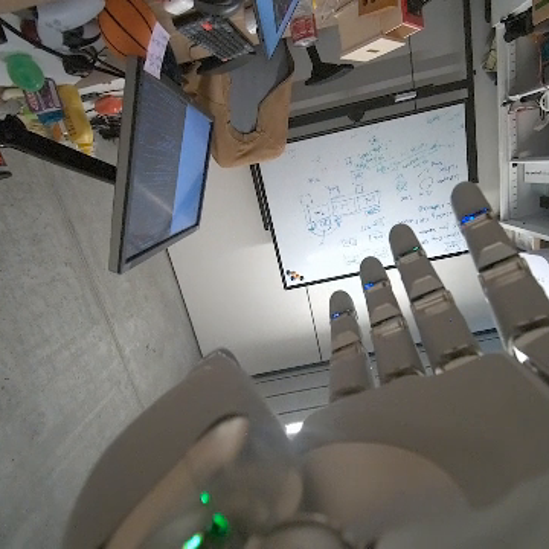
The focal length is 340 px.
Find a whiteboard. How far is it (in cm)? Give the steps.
Pixel: (357, 180)
Opposite edges: (270, 218), (467, 176)
Size in pixels = √((467 - 270)² + (218 - 176)²) = 201 px
True size ≈ 114.5 cm
Distance from the camera = focal length · true size / size in pixels = 340 · 114.5 / 201 = 193.7 cm
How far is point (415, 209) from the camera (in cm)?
196.9
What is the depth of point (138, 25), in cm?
65.5
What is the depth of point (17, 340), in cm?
116.8
